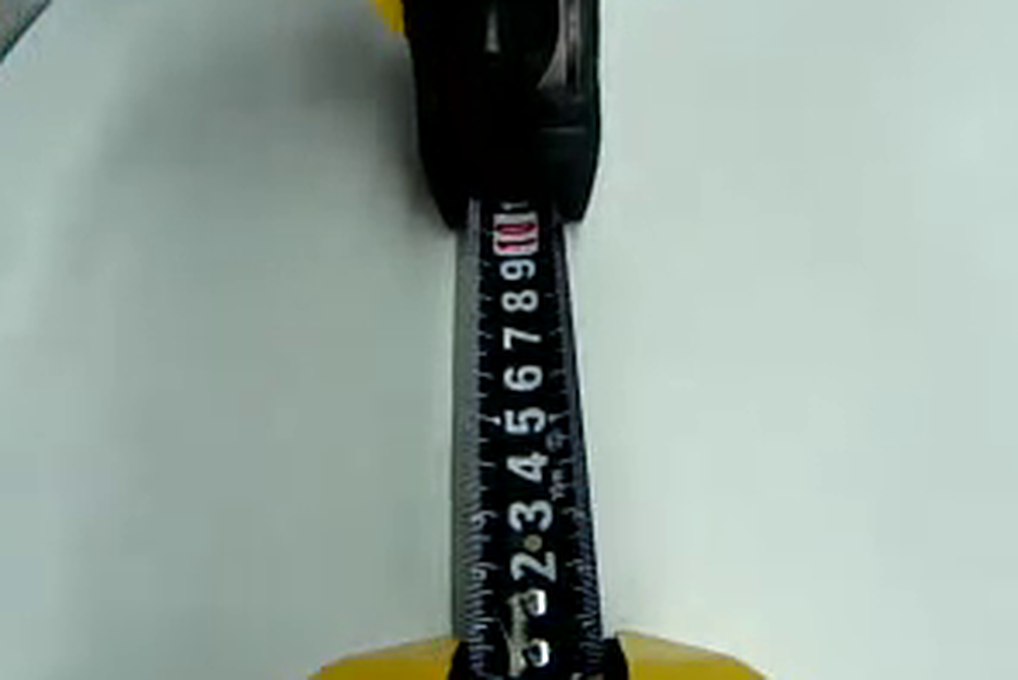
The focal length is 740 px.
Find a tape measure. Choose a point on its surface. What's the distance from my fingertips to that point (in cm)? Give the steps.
Where the fingertips would meet: at (535, 634), depth ≈ 12.5 cm
Tape measure: at (529, 605), depth ≈ 11.4 cm
Ahead = object depth - fingertip depth = 11.4 - 12.5 = -1.1 cm
Right of the fingertips ≈ -0.1 cm
Down from the fingertips ≈ -1.1 cm
Distance = √(ahead² + right² + down²) = √((-1.1)² + (-0.1)² + (-1.1)²) = 1.6 cm
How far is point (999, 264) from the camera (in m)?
0.18
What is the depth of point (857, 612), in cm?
12.5
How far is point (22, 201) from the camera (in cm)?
21.5
